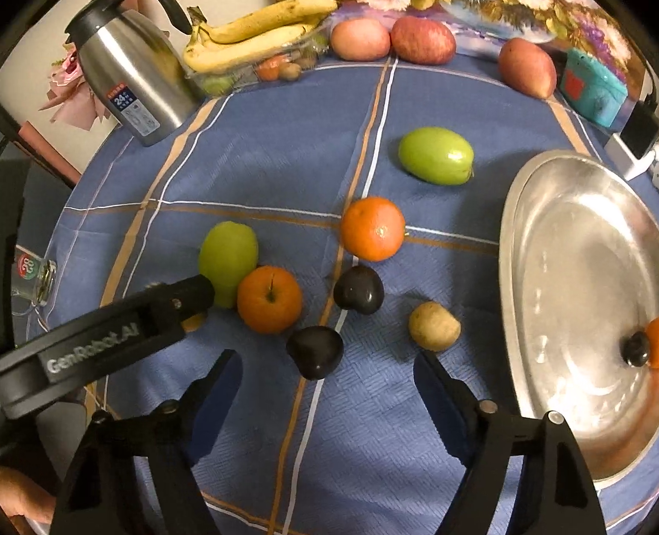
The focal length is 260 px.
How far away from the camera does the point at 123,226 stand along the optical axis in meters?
0.227

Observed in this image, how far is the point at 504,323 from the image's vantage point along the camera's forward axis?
3.71 inches

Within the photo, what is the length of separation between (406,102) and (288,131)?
11.2 centimetres

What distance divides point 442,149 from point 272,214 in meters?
0.121

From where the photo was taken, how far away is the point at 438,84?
0.671 feet

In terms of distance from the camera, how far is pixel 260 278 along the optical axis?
0.437 feet

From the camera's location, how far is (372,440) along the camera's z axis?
11.4 centimetres

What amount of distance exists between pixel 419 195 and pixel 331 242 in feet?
0.218

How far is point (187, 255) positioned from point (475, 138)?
0.248 metres

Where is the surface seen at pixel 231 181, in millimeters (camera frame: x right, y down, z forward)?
(-82, -74, 203)

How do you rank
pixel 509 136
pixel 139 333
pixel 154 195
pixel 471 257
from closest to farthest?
pixel 139 333, pixel 471 257, pixel 509 136, pixel 154 195

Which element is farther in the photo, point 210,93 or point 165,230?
point 210,93

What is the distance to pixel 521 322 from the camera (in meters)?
0.114

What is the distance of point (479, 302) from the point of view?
0.130 meters

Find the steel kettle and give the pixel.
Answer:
(132, 82)

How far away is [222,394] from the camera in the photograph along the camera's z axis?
0.082 m

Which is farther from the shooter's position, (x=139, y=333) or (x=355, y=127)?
(x=355, y=127)

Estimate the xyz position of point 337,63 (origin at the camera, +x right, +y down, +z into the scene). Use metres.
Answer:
(0.011, -0.254, 0.253)
